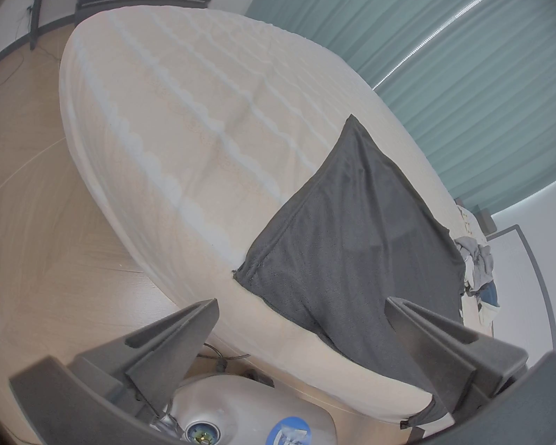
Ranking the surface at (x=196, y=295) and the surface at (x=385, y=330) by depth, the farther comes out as the surface at (x=385, y=330).
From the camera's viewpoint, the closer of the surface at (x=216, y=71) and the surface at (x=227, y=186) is the surface at (x=227, y=186).
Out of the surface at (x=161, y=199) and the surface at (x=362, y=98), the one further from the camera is the surface at (x=362, y=98).
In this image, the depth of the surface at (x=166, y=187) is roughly 0.132 m.
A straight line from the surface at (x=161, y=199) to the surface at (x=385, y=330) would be 0.264 m long.
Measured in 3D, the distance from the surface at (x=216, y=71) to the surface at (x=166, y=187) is 0.197 m.
